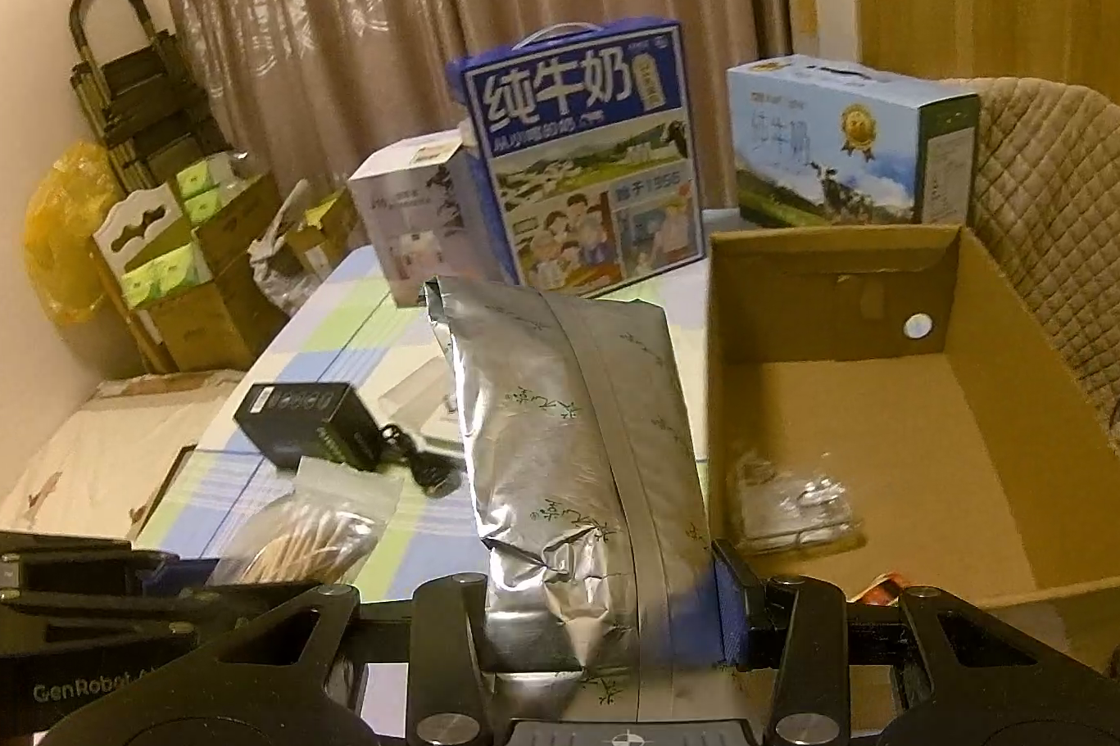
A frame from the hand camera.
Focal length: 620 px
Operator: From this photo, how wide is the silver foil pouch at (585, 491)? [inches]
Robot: It's about 2 in across.
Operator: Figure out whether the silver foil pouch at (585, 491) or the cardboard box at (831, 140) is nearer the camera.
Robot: The silver foil pouch, I think.
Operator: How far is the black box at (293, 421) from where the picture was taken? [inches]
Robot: Depth: 18 in.
